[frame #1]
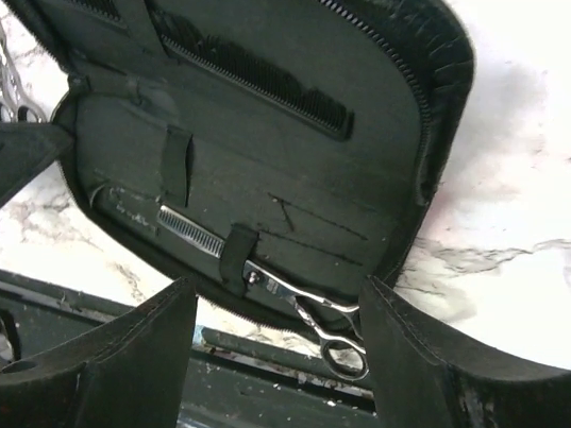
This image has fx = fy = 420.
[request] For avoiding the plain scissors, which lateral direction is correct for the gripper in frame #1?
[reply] right
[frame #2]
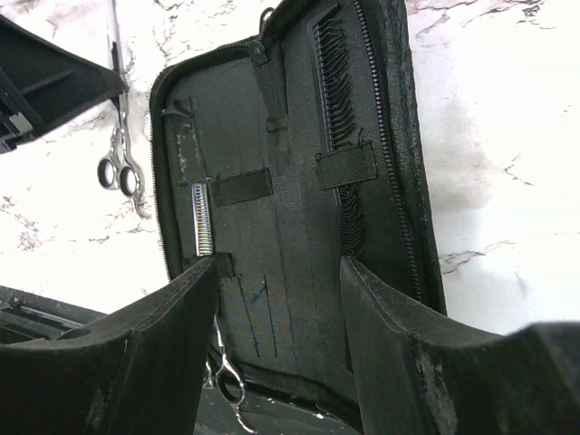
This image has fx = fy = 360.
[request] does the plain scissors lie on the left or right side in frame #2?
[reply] left
